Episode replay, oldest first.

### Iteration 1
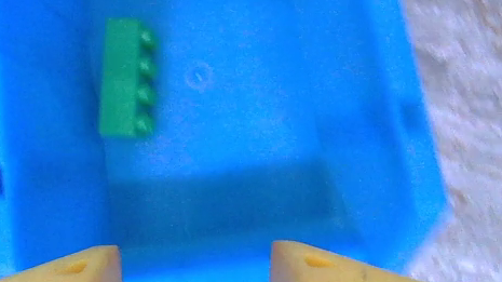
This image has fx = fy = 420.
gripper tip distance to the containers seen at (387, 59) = 0.091 m

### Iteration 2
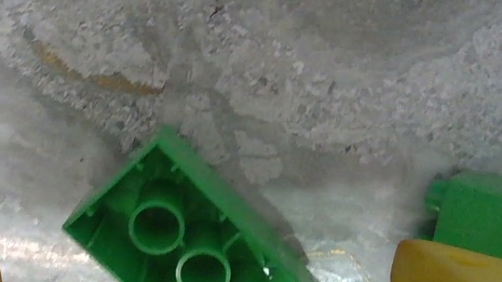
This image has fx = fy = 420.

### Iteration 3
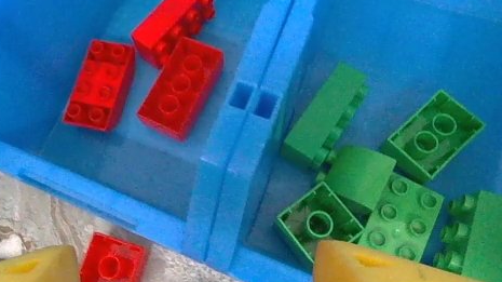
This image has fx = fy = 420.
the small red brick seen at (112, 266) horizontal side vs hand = left
